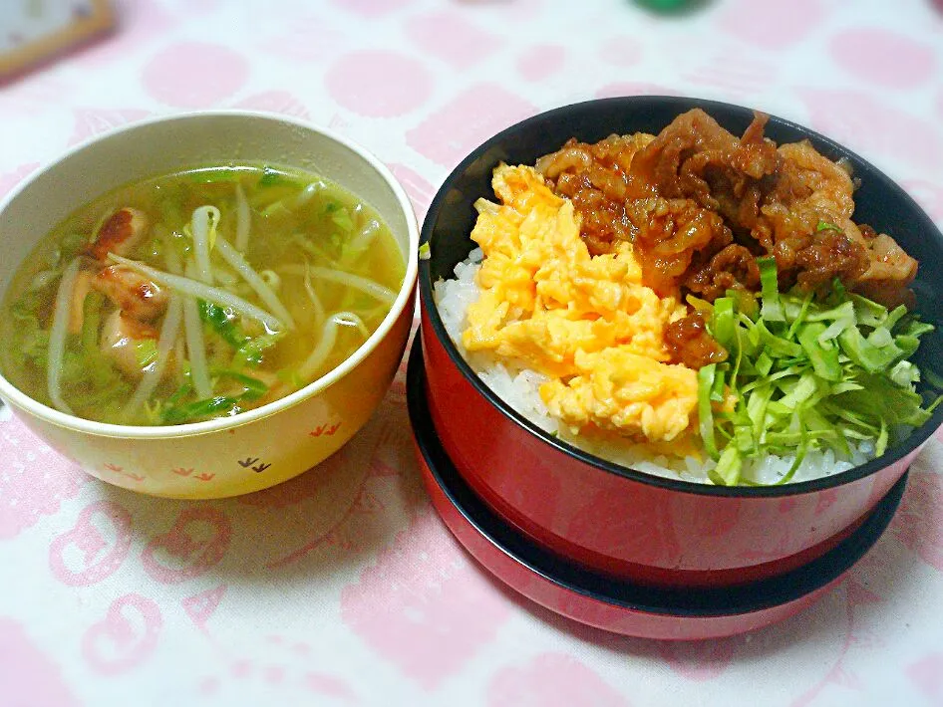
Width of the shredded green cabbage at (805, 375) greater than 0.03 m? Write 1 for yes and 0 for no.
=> 1
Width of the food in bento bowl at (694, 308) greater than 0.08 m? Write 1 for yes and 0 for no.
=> 1
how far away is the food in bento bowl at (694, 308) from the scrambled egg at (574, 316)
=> About 0.030 m.
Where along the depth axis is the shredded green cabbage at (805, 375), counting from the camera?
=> About 0.308 m.
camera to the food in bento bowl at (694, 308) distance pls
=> About 0.315 m.
